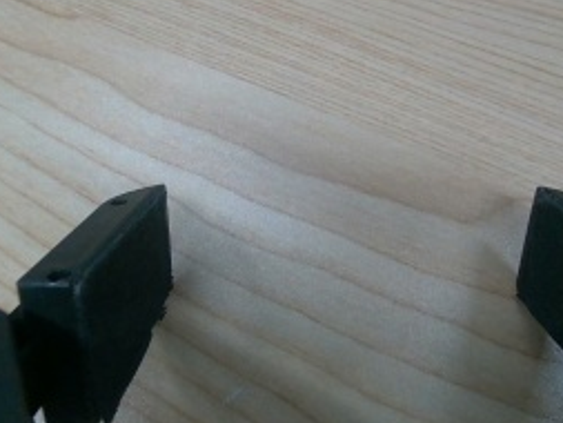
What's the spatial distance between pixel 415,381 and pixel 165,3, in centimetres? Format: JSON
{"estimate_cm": 12.6}

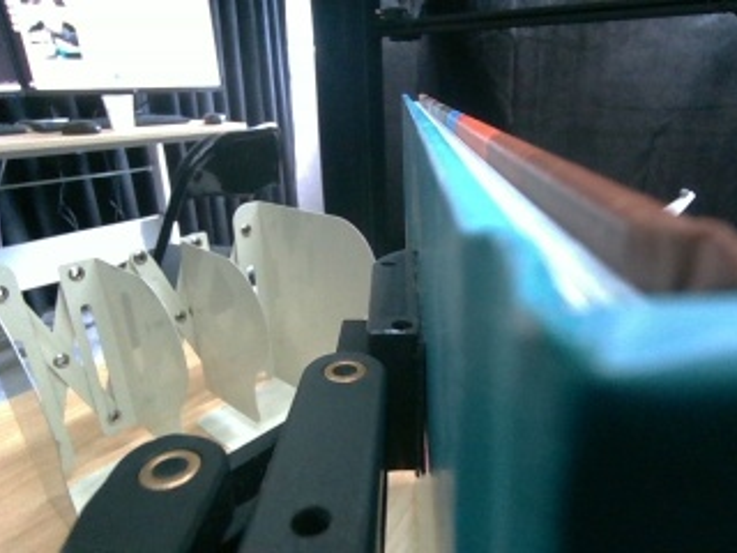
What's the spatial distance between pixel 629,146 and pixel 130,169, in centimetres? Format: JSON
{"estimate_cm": 187.3}

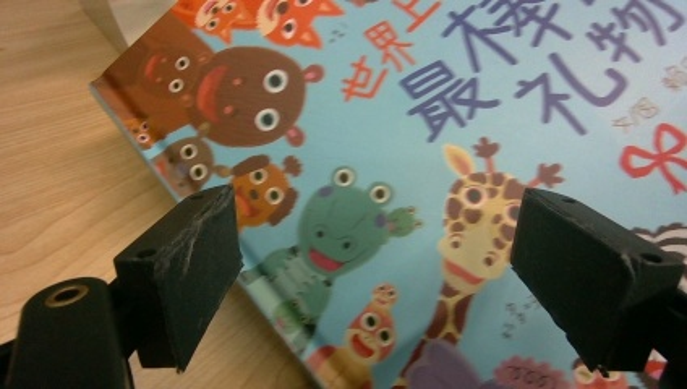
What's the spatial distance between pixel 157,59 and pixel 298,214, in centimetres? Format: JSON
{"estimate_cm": 10.2}

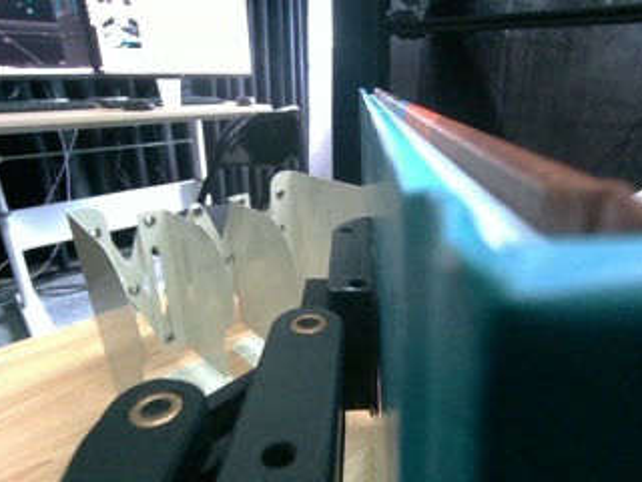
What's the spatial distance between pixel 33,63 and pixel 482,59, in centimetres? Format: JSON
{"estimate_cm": 153.4}

